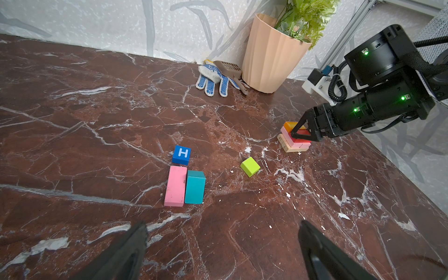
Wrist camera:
How far in front of the end effector tip, along its axis, is the teal block located at 194,187? Tell me briefly. Answer: That'd be 139 millimeters.
gripper pushed 500 millimeters where it points... still short of the lime green block located at 250,166? Answer: no
How far across, left or right, is the pink block located at 175,186 from the jaws? Tell me briefly. Answer: Estimate: 75 millimeters to the left.
In this picture, the blue cube located at 181,154 is left of the gripper or right? Tell me briefly. Answer: Pretty sure it's left.
Sideways move to line up with the teal block located at 194,187, please. Tell me briefly. Answer: 46 millimeters to the left, roughly.
The lime green block located at 250,166, left of the hand or right of it? Tell me briefly. Answer: Going by the photo, right.
Quick check: fingertips to the blue cube located at 181,154, along the approach axis, how far? Tell me briefly. Answer: Still 192 millimeters.
